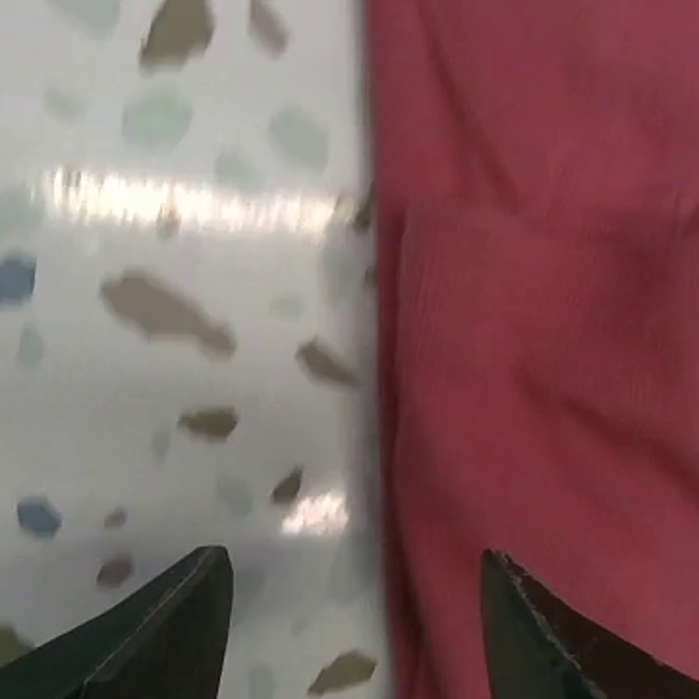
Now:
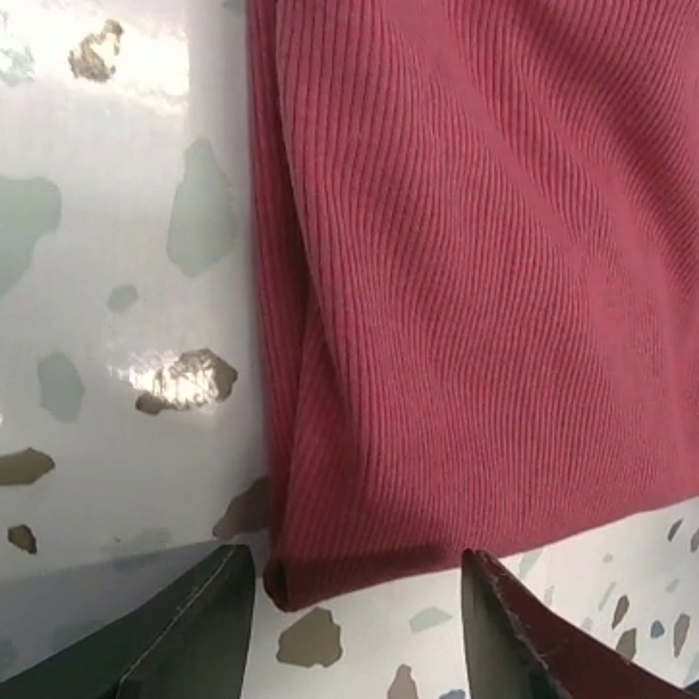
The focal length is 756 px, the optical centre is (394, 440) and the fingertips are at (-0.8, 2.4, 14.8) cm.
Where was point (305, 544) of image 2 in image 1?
out of view
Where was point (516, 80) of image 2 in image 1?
[575, 453]
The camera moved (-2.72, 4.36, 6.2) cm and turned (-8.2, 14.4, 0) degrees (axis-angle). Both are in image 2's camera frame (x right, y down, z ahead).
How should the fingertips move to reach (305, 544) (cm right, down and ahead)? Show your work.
Same point in image 1: out of view, so can't triangulate
Depth by eye ≈ 14.2 cm
Right of the camera = (x - centre x) · depth / focal length = (305 - 394) · 14.2 / 756 = -1.7 cm
Down from the camera = (y - centre y) · depth / focal length = (544 - 440) · 14.2 / 756 = 2.0 cm
Offset = (right, down, depth) - fingertips = (-1.7, 2.0, 14.2) - (-0.8, 2.4, 14.8) = (-0.9, -0.4, -0.6) cm
Between the fingers? yes
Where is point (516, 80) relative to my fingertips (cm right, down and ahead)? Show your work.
Same point in image 1: (575, 453)
Lens distortion: small
Corrected for the turn = (575, 453) rotated by (8.2, -14.4, 0) degrees = (382, 345)
Disparity in y = 345 - 80 = 265 px
Pixels from centre = 345 - 440 = -95 px
Depth = (focal length · move down - pixels from centre · move ahead) / disparity = (756 · 4.36 - (-95) · 6.2) / 265 = (3296.16 - (-589)) / 265 = 3885.16 / 265 = 14.7 cm
Right of the camera = (x - centre x) · depth / focal length = (516 - 394) · 14.7 / 756 = 2.4 cm
Down from the camera = (y - centre y) · depth / focal length = (80 - 440) · 14.7 / 756 = -7.0 cm
Offset = (right, down, depth) - fingertips = (2.4, -7.0, 14.7) - (-0.8, 2.4, 14.8) = (3.2, -9.4, -0.1) cm
Between the fingers? no
